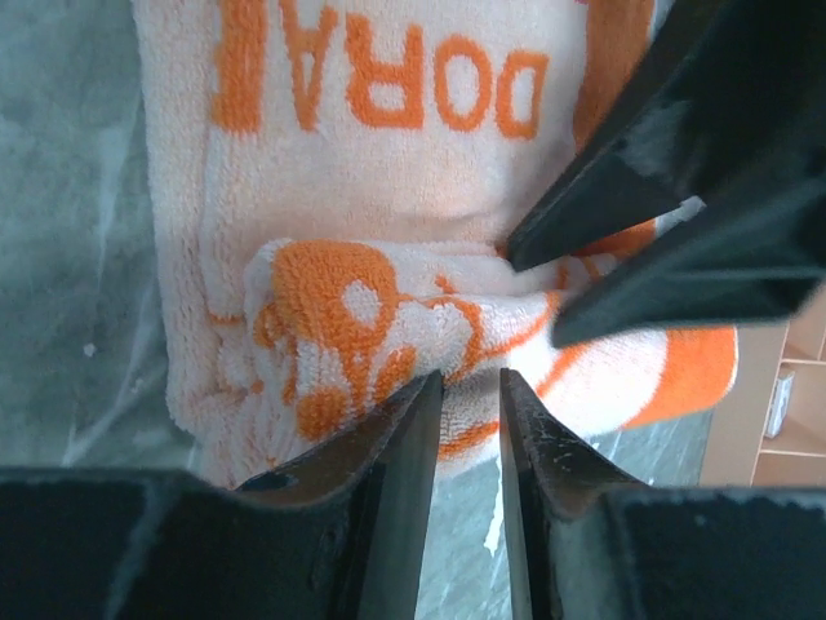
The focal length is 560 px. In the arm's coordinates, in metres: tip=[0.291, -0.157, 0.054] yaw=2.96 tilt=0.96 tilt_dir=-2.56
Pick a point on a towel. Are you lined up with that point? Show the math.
Towel: pixel (371, 123)
Spot straight below the gripper: (466, 378)
Offset right in the image ~ -0.007 m
Offset up in the image ~ 0.066 m
Image right, in the arm's axes = (cos(yaw), sin(yaw)) = (cos(2.96), sin(2.96)) = (-0.984, 0.181)
Image up, in the arm's axes = (-sin(yaw), cos(yaw)) = (-0.181, -0.984)
Move = offset right * image right + offset up * image up = -0.007 * (-0.984, 0.181) + 0.066 * (-0.181, -0.984) = (-0.005, -0.066) m
Goal = tip + move = (0.291, -0.157) + (-0.005, -0.066) = (0.286, -0.223) m
Distance to move = sqrt((-0.005)**2 + (-0.066)**2) = 0.066 m
Lined up (within 0.02 m)? 0.066 >= 0.02, so no
